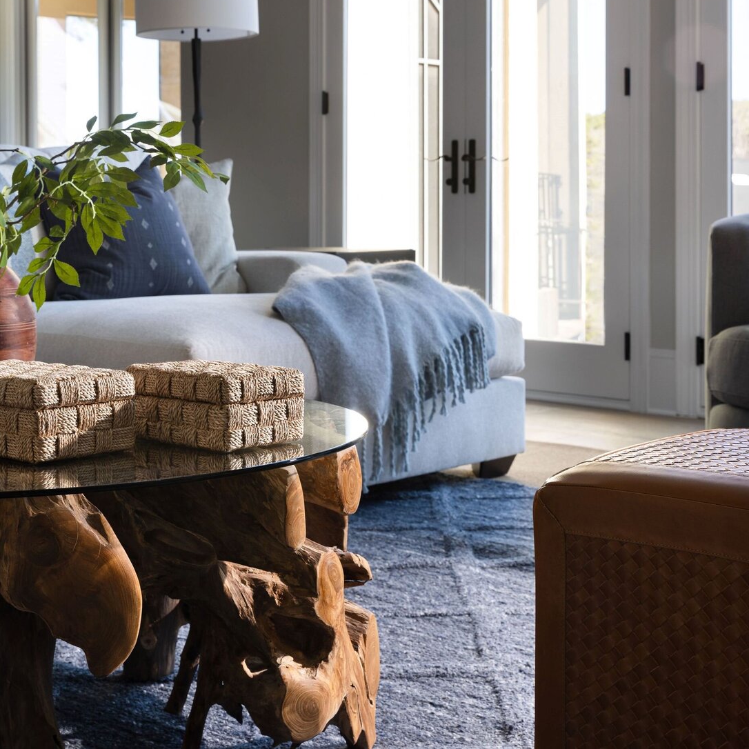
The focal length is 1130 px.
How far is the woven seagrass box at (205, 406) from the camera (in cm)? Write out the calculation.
Edges: (134, 401), (303, 412)
Actual size ≈ 19.1 cm
Apparent size = sqrt((303 - 134)^2 + (412 - 401)^2) = 169 px
Distance = focal length * actual size / apparent size = 1130 * 19.1 / 169 = 127.7 cm
